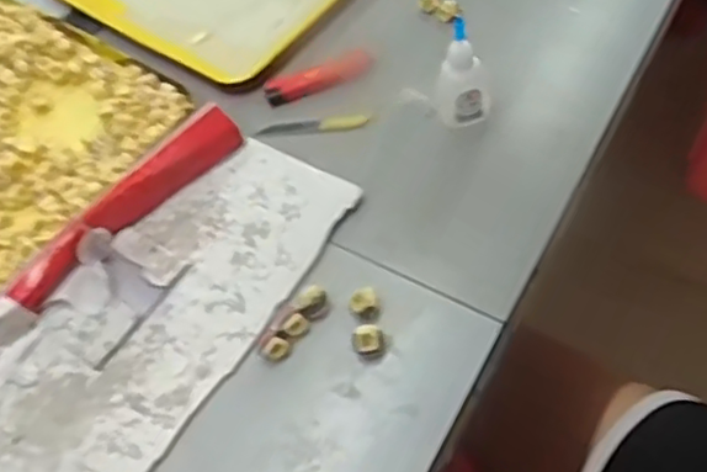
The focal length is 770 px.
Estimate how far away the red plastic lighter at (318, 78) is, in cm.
54.6
